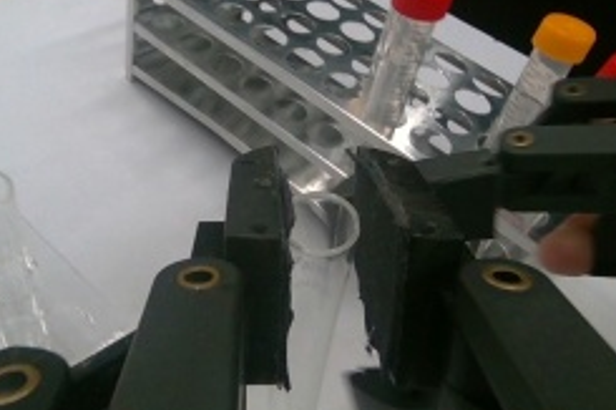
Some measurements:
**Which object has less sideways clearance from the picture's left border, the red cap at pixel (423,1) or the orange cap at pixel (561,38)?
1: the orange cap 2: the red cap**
2

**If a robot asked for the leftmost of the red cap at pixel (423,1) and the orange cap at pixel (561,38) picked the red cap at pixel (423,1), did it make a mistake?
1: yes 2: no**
2

